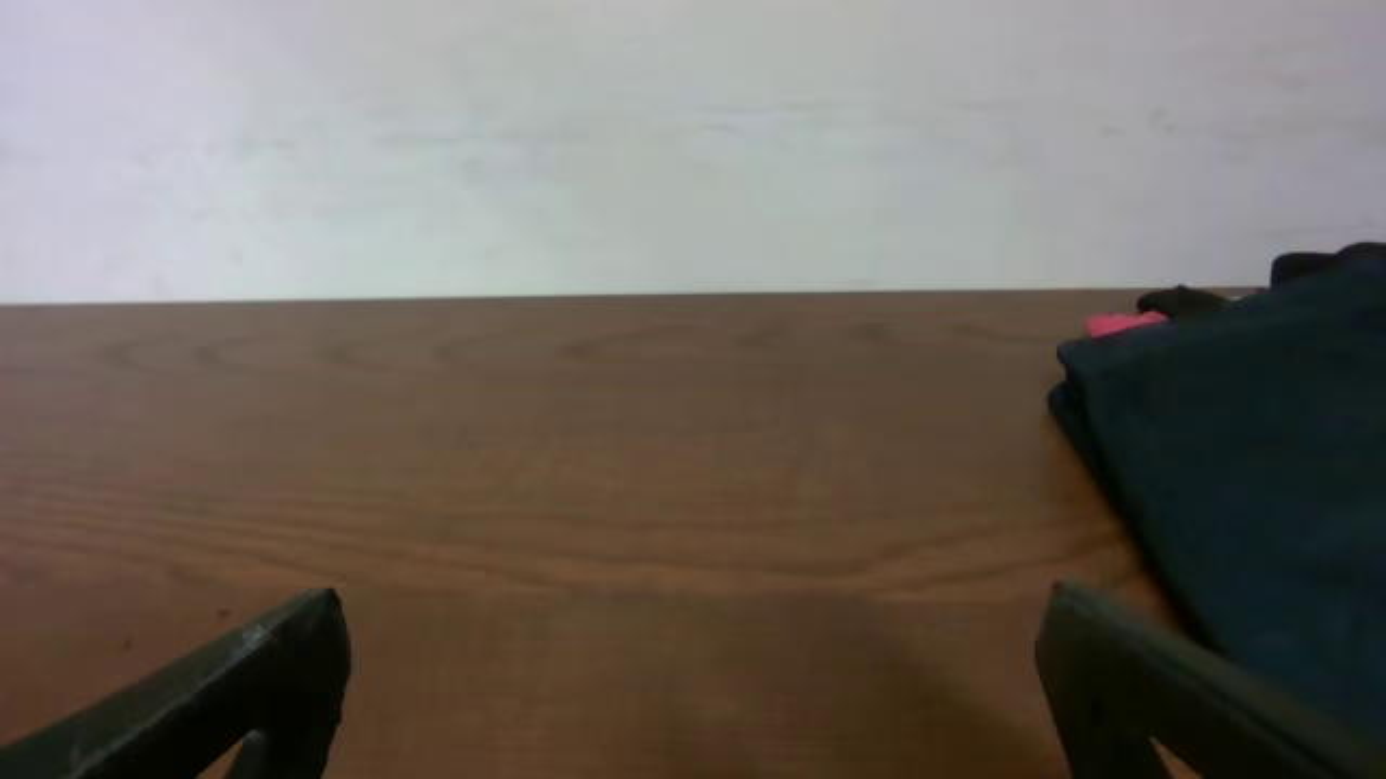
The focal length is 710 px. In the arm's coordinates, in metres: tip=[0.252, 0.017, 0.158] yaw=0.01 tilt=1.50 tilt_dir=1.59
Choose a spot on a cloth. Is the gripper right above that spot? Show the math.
Cloth: pixel (1220, 407)
Spot straight below the gripper: below the image
Offset right in the image ≈ 0.254 m
Offset up in the image ≈ 0.231 m
Image right, in the arm's axes = (cos(yaw), sin(yaw)) = (cos(0.01), sin(0.01)) = (1.000, 0.010)
Image up, in the arm's axes = (-sin(yaw), cos(yaw)) = (-0.010, 1.000)
Move = offset right × image right + offset up × image up = 0.254 × (1.000, 0.010) + 0.231 × (-0.010, 1.000) = (0.252, 0.234) m
New position = tip + move = (0.252, 0.017) + (0.252, 0.234) = (0.504, 0.251) m
Distance to move = √(0.252² + 0.234²) = 0.344 m
Lined up (within 0.02 m)? 0.344 ≥ 0.02, so no
